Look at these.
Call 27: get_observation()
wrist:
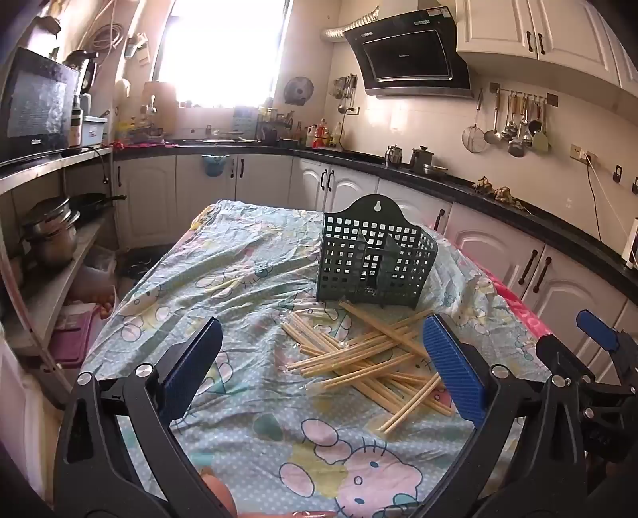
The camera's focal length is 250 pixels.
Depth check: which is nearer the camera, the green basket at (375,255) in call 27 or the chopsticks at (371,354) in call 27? chopsticks
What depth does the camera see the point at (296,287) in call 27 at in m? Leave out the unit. 0.401
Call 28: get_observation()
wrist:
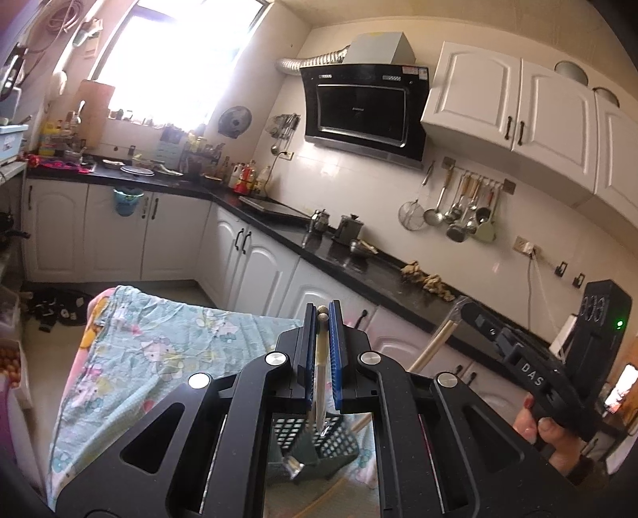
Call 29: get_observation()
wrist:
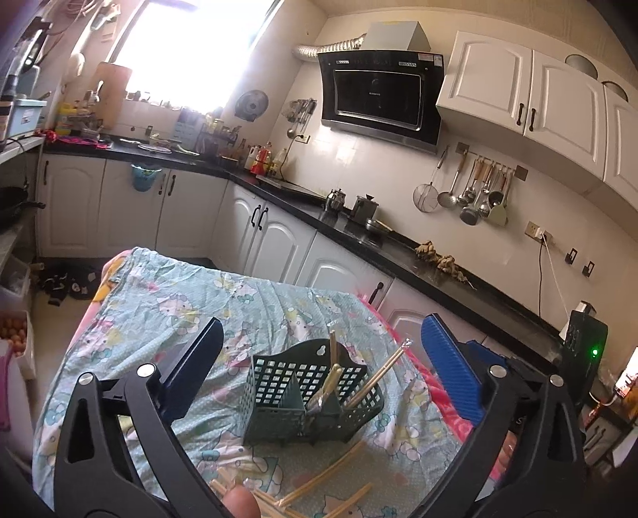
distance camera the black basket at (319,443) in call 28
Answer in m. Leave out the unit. 0.332
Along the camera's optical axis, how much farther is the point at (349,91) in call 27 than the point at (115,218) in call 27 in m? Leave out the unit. 0.739
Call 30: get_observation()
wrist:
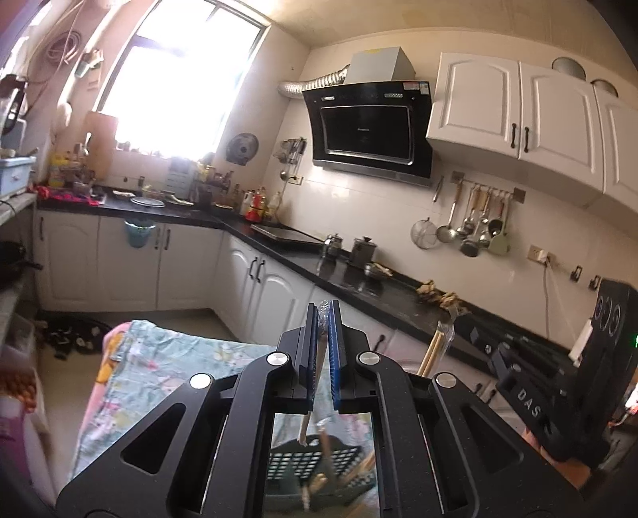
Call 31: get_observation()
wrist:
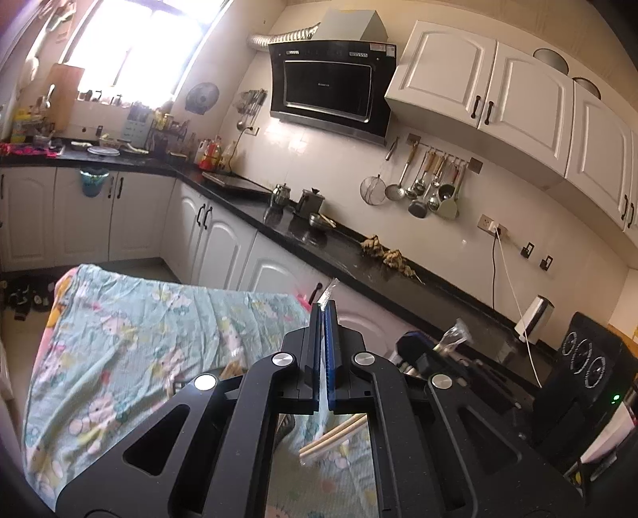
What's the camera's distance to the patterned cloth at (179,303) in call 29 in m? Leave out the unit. 0.460
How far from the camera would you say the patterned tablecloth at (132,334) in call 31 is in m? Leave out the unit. 0.397
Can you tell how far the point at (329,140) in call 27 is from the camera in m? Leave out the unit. 1.940
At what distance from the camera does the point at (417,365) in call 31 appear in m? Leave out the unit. 0.132
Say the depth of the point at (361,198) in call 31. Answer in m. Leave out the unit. 1.357
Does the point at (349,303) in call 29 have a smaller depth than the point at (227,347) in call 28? No.
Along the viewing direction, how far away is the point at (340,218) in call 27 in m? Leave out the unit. 0.397
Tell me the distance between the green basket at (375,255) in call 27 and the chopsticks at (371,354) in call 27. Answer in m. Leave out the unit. 0.148
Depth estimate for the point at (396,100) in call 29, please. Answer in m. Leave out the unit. 1.168
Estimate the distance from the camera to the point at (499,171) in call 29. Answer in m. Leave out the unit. 0.995
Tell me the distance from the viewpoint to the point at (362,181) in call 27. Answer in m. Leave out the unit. 1.181
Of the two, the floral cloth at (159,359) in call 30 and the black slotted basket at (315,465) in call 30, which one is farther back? floral cloth
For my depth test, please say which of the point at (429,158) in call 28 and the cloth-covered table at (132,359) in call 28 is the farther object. point at (429,158) in call 28
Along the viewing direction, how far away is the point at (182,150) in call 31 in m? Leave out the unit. 1.651
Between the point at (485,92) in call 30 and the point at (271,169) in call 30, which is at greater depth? point at (271,169) in call 30
